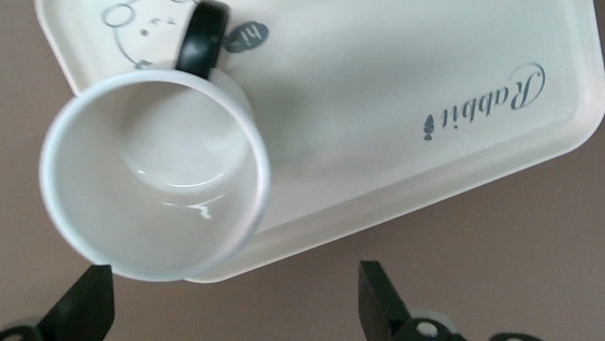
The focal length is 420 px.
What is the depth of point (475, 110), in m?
0.27
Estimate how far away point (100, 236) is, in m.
0.19
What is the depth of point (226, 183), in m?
0.25
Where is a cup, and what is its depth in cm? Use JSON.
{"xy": [155, 168], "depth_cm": 26.3}
